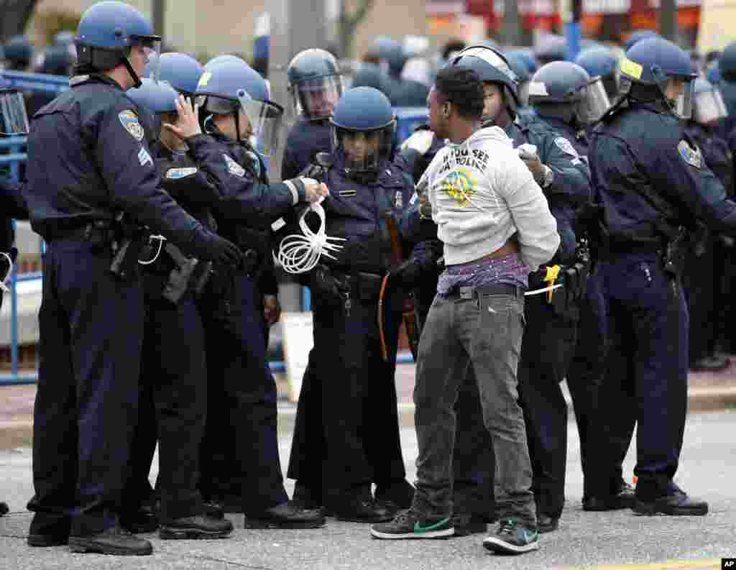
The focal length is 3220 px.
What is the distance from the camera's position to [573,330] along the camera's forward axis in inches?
561

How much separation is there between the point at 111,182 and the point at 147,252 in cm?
84

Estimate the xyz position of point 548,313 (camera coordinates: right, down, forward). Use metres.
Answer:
(0.79, 0.12, 14.06)

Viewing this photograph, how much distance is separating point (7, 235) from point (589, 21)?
64909 mm

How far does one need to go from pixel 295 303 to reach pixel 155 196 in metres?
10.3

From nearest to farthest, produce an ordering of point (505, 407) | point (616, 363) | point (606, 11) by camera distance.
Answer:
point (505, 407) < point (616, 363) < point (606, 11)

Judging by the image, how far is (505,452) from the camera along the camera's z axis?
12984 mm

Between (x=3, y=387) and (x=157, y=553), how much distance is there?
8.39 meters

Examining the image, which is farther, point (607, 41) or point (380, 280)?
point (607, 41)

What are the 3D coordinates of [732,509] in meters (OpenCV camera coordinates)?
(1.70, 1.05, 15.05)

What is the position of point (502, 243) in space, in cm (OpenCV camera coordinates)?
(54, -17, 1301)

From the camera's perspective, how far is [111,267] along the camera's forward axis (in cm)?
1271

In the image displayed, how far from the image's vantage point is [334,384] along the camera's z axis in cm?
1475

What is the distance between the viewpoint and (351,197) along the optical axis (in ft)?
48.3

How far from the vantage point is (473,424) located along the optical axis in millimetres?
14055

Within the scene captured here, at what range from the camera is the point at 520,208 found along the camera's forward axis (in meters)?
12.9

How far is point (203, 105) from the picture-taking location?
46.9 feet

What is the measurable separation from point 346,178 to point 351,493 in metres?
1.44

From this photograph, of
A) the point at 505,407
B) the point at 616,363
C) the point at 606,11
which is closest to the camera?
the point at 505,407

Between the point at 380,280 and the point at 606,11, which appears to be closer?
the point at 380,280

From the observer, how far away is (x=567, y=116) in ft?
51.3

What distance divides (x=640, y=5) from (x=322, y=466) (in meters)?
54.2
